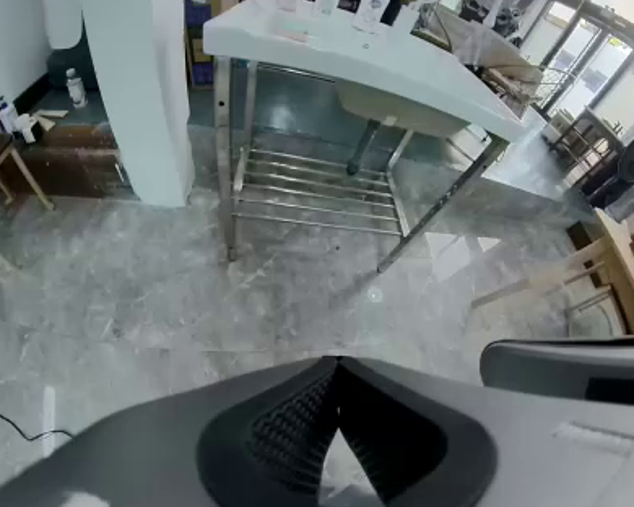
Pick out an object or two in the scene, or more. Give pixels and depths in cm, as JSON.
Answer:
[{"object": "white table", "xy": [350, 47], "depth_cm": 60.0}]

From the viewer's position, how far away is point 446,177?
1.310 metres

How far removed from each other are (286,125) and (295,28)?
0.524 m

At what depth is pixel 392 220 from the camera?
1329mm

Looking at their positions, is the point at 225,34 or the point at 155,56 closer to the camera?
the point at 225,34

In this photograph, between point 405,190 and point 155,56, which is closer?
point 155,56

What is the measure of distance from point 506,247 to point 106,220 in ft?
8.061

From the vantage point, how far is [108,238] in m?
0.912

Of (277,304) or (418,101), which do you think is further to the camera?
(277,304)

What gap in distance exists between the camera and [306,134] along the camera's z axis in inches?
40.37

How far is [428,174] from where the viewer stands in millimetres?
1277

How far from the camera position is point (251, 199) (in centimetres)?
116.8

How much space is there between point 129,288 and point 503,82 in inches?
84.35

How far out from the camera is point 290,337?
921 millimetres

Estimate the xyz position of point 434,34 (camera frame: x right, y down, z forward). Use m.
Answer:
(0.686, -1.300, 1.043)

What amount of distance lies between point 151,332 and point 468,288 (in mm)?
1544

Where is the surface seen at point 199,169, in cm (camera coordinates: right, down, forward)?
(-59.8, -41.4, 113.8)

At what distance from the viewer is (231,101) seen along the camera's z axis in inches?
17.27
